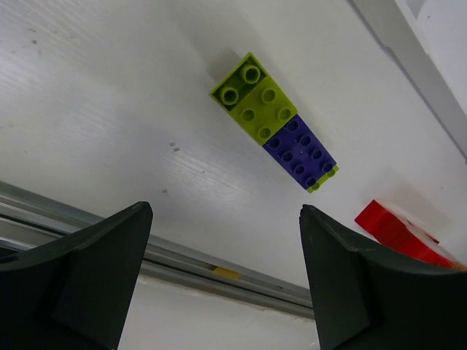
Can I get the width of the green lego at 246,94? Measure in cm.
roughly 3.0 centimetres

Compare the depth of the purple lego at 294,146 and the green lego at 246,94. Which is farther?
the purple lego

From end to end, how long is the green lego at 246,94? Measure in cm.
roughly 4.5 centimetres

